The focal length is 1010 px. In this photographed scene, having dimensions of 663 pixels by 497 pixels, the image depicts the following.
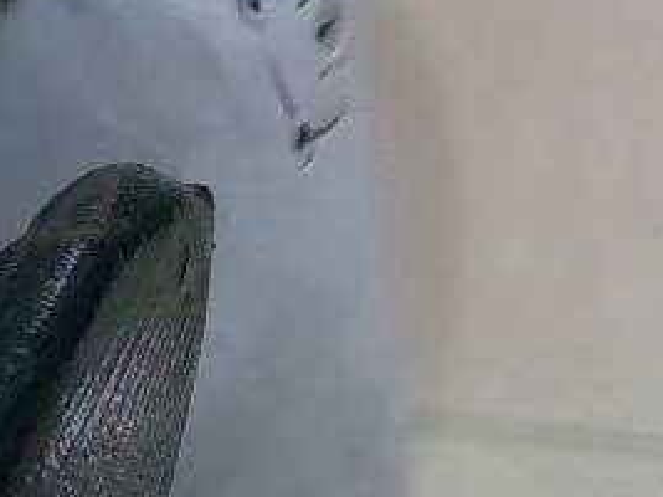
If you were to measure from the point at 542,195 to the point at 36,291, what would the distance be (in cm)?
67.0

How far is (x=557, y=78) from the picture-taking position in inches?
30.46

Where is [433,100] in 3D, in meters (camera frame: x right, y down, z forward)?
(0.079, -0.113, 0.769)

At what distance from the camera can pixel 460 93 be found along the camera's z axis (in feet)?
2.53

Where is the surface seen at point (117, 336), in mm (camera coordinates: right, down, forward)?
(-15, 6, 77)

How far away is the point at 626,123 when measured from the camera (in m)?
0.75

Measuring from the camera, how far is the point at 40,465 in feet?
0.22

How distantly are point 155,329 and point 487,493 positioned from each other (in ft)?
1.79

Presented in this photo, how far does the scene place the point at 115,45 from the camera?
1.031ft

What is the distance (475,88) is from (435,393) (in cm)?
25.7

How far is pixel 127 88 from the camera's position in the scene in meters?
0.32

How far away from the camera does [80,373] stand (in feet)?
0.23

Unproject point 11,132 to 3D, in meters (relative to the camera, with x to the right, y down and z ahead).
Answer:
(-0.088, -0.033, 0.295)

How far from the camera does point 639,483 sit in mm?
603

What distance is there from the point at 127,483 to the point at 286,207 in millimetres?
317

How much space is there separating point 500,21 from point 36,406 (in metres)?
0.78

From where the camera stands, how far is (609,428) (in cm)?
62.1
